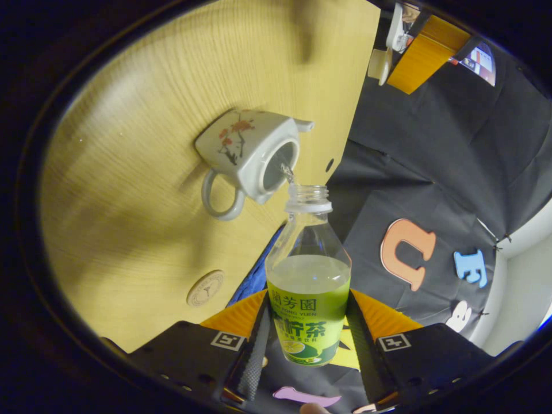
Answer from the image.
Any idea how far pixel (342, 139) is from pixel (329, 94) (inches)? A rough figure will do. 15
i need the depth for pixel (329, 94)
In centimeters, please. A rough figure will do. 34
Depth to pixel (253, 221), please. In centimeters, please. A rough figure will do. 36
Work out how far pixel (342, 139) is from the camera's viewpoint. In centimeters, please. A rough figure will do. 69
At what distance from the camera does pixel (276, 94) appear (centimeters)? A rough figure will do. 21
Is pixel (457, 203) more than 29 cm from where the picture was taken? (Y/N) Y.
